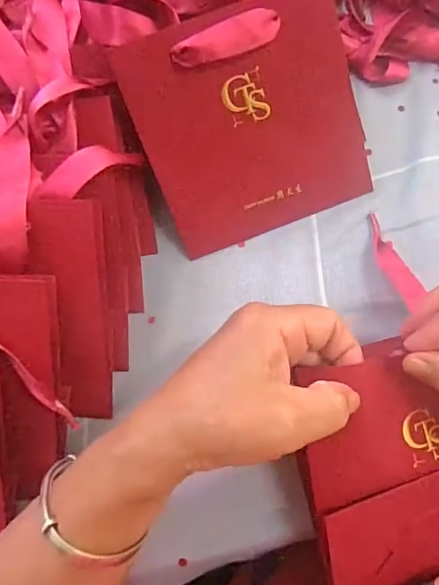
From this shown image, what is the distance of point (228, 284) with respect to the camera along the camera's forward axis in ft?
1.039

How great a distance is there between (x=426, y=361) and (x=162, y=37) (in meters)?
0.227

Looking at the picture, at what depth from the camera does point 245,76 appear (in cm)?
27.7

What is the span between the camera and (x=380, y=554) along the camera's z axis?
239mm

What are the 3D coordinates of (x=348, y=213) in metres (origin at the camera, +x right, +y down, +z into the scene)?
(0.091, -0.056, 0.318)

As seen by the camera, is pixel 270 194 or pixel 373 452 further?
pixel 270 194

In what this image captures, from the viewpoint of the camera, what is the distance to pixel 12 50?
291mm

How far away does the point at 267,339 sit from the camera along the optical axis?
21.2 centimetres

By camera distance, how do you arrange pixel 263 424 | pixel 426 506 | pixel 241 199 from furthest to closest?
1. pixel 241 199
2. pixel 426 506
3. pixel 263 424

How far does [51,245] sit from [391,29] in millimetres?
290

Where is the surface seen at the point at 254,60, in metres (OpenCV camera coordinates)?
(0.022, -0.141, 0.274)

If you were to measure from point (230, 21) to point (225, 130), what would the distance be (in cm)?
6.1

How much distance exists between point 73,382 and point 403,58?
13.09 inches

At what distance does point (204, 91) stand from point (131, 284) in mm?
131

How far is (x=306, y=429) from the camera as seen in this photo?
195 mm

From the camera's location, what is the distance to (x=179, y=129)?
11.21 inches

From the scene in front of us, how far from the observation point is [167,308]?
0.320 meters

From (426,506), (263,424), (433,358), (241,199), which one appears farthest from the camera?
(241,199)

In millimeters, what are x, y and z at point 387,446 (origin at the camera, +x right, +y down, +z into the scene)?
(90, 82, 243)

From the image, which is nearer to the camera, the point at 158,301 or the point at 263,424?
the point at 263,424

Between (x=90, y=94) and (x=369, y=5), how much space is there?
0.807 feet

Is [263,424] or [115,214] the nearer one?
[263,424]

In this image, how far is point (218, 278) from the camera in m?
0.319
